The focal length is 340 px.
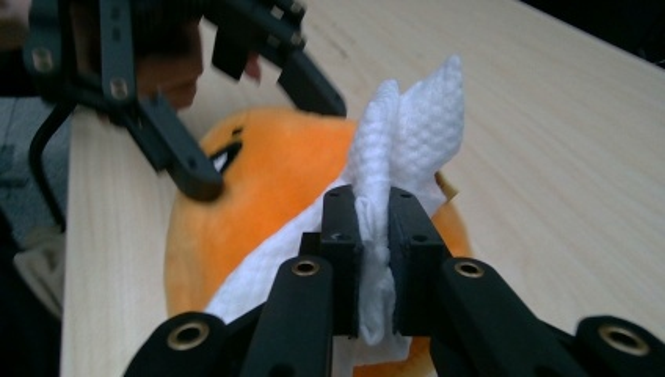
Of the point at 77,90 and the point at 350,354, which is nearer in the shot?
the point at 350,354

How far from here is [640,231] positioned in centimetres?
22.9

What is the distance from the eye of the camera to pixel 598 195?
0.250 m

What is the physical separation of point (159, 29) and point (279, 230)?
0.447 ft

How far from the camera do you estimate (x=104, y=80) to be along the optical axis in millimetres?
118

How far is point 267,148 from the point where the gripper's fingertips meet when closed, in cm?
3.7

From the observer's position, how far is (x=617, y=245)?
0.220 meters

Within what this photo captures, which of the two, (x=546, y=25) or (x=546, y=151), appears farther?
(x=546, y=25)

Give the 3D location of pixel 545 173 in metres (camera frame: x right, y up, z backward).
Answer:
(0.165, 0.012, -0.263)

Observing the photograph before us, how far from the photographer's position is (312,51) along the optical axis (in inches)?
14.82

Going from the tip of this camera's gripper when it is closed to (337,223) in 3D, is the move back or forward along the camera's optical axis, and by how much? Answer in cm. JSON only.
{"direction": "back", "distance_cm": 3.4}

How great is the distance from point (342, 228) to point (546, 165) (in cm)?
25.8

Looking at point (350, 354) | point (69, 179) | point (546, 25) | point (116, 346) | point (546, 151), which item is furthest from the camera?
point (546, 25)

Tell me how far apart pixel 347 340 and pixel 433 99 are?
7.7 centimetres

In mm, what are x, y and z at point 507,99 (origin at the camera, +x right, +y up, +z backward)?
(171, 87, -332)

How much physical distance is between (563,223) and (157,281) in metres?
0.259

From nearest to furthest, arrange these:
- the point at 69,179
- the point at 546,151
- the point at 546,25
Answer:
the point at 69,179, the point at 546,151, the point at 546,25

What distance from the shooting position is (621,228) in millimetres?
230

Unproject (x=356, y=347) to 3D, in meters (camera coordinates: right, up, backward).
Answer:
(0.006, -0.038, -0.082)

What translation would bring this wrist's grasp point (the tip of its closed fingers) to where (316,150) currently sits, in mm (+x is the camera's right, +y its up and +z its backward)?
(-14, 19, -1)

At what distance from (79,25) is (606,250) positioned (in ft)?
1.030

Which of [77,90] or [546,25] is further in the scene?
[546,25]

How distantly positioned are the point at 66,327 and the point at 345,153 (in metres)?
0.167

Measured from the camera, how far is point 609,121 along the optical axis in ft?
1.040

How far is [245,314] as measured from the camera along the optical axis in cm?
6.5

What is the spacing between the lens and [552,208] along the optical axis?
0.239m

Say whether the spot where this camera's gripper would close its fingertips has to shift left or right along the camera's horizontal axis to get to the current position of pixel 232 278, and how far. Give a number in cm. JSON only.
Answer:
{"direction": "left", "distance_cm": 3.4}
